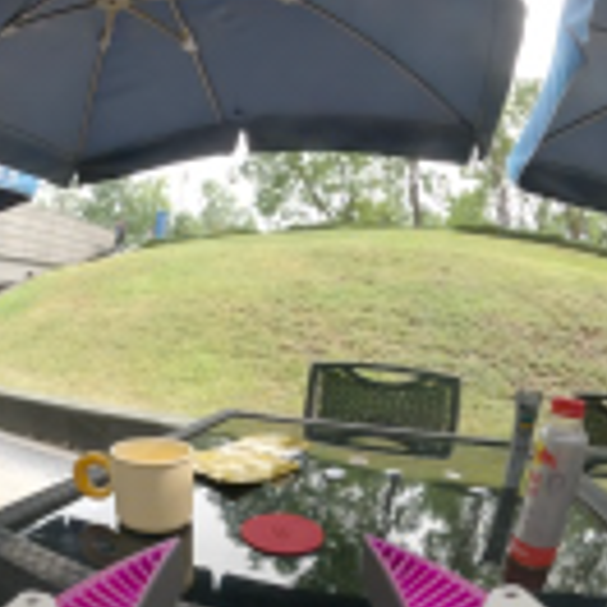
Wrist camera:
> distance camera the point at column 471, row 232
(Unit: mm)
Somewhere near 4989 millimeters.
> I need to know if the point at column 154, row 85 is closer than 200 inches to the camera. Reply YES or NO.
YES
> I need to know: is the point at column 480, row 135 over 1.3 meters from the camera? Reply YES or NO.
YES
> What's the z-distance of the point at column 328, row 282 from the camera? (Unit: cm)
Approximately 458.9 centimeters.
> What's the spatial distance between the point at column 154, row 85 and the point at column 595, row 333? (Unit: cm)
457.4 centimeters
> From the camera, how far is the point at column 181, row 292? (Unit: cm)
I'd say 484.4 centimeters.
